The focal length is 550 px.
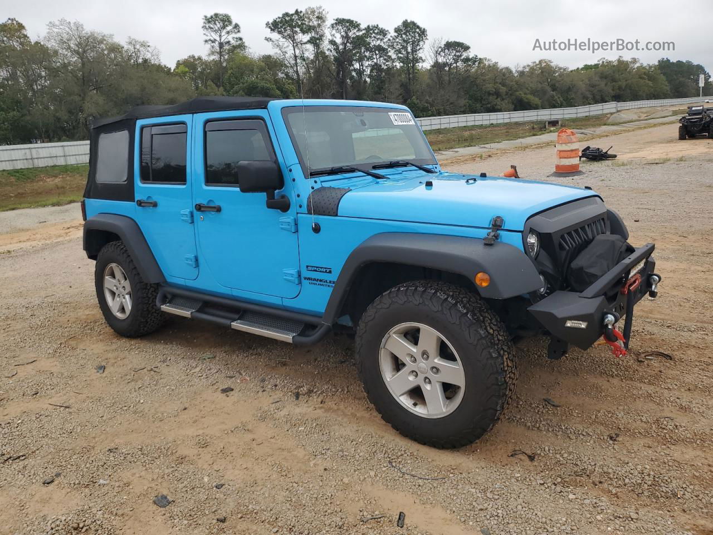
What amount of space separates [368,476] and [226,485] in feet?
2.52

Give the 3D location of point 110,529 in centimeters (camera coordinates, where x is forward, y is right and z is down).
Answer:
(267, -120, 127)

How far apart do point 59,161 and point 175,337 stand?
21910 millimetres

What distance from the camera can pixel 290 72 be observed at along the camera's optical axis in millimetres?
8102

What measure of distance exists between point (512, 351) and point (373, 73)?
16.7m

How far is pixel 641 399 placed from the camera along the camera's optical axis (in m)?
3.57

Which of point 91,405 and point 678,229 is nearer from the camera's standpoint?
point 91,405

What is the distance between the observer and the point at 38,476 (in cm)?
313

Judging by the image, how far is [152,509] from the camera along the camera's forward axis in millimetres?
2807

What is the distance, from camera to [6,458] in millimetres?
3326

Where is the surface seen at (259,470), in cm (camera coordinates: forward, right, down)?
(309, -54, 114)

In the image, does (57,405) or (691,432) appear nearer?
(691,432)

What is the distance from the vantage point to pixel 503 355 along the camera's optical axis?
2873 millimetres

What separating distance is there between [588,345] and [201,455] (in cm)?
228

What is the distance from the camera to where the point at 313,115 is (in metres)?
3.93

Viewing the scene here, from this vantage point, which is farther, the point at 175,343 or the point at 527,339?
the point at 175,343

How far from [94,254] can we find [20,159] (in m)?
20.8

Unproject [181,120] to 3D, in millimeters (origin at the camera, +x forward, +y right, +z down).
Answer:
(4383, -1395, -1168)

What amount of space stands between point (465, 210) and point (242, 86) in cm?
3337

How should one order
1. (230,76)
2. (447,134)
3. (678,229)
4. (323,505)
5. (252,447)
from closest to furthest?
(323,505), (252,447), (678,229), (447,134), (230,76)

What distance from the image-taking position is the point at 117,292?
5.22m

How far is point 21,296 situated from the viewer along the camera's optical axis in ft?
22.9

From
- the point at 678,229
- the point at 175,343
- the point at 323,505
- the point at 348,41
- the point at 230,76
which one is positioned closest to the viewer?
the point at 323,505
